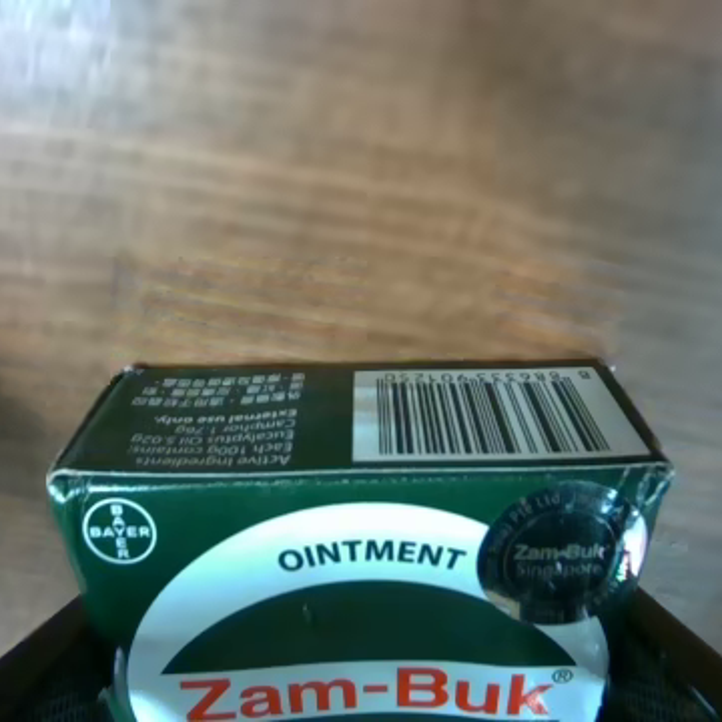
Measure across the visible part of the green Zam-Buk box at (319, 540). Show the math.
Actual size: about 6.2 cm
Opposite edges: (65, 540), (646, 540)
Size in the image = 646 - 65 = 581 px
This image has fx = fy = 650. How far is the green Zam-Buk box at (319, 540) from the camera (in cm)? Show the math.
Depth = focal length * actual size / size in the image = 650 * 6.2 / 581 = 6.9 cm
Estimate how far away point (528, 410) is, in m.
0.08
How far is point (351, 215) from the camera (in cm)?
8.1
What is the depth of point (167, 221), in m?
0.08
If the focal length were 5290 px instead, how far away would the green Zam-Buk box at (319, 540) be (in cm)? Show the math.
Depth = focal length * actual size / size in the image = 5290 * 6.2 / 581 = 56.5 cm
